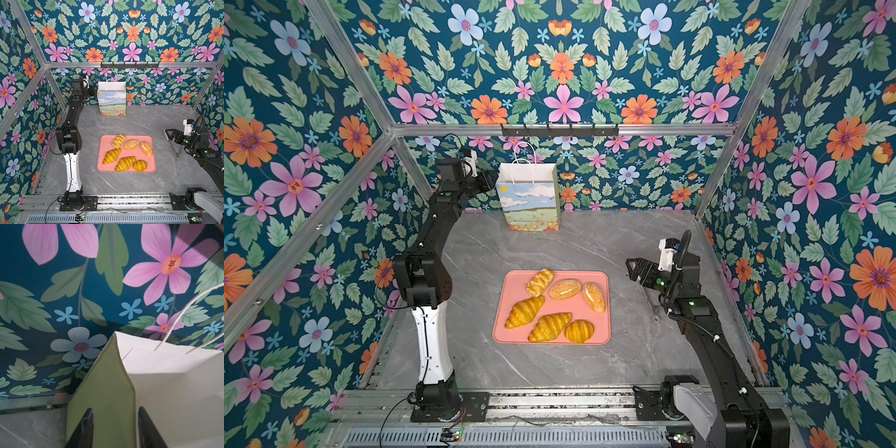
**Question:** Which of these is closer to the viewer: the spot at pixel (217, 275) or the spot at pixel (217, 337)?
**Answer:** the spot at pixel (217, 275)

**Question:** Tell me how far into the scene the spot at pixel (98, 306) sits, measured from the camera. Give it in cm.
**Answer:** 17.0 cm

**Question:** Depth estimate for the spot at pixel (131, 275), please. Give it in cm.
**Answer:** 14.7 cm

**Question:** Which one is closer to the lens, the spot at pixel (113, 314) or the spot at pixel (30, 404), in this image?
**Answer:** the spot at pixel (113, 314)

